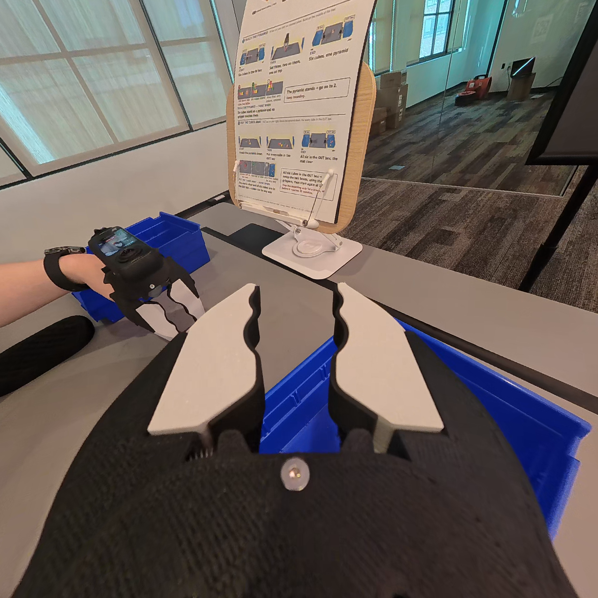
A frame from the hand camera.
Measured from the camera, is the spot at pixel x=329, y=22 farther than the spot at pixel x=21, y=533? yes
Report the depth value at the spot at pixel x=500, y=364. 34.6cm
Can you tell how far the spot at pixel x=517, y=70 is from the camera? 428.2cm
Where along the depth axis is the spot at pixel x=165, y=327, counting from the camera? 35.7cm
Quick one: depth of the spot at pixel x=331, y=159? 39.4cm
Tell me the distance from the viewpoint to the spot at pixel x=557, y=72. 417.1cm
